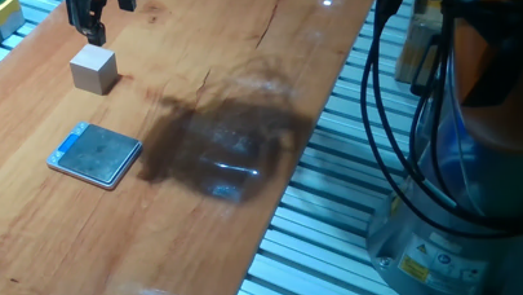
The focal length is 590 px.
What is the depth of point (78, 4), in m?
0.75
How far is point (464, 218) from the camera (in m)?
0.67
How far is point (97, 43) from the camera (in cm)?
81.1
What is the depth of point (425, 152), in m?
0.71
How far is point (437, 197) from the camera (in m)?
0.68
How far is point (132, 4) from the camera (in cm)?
86.2
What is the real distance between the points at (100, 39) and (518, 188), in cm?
54.2
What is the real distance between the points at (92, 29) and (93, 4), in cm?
3.2
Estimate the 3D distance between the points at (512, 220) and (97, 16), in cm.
55.4
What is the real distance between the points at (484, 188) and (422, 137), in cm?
9.4
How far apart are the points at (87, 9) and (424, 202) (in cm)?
47.4
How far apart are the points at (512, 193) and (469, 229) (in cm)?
6.0
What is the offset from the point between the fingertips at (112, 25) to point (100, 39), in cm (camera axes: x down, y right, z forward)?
2.8, -1.2, -4.1
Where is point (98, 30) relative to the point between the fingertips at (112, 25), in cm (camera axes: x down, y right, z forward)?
1.8, -1.2, -5.2
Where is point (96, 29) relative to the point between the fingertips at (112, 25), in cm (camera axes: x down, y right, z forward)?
1.6, -1.6, -5.3
